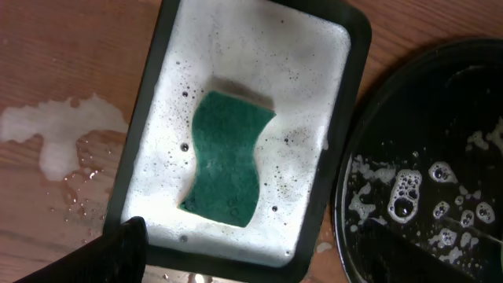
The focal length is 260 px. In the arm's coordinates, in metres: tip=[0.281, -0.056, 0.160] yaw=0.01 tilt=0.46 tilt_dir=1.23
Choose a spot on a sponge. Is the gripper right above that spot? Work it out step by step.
Sponge: pixel (229, 158)
Going straight down, the gripper lands at: (227, 174)
Offset right in the picture: about 0.002 m
Offset up in the picture: about 0.015 m
Picture right, in the arm's axes = (cos(yaw), sin(yaw)) = (cos(0.01), sin(0.01)) = (1.000, 0.010)
Picture up, in the arm's axes = (-sin(yaw), cos(yaw)) = (-0.010, 1.000)
Move = offset right * picture right + offset up * picture up = 0.002 * (1.000, 0.010) + 0.015 * (-0.010, 1.000) = (0.002, 0.015) m
Target = tip + move = (0.281, -0.056) + (0.002, 0.015) = (0.283, -0.041) m
Distance to move = sqrt(0.002^2 + 0.015^2) = 0.015 m
Lined up (within 0.02 m)? 0.015 < 0.02, so yes
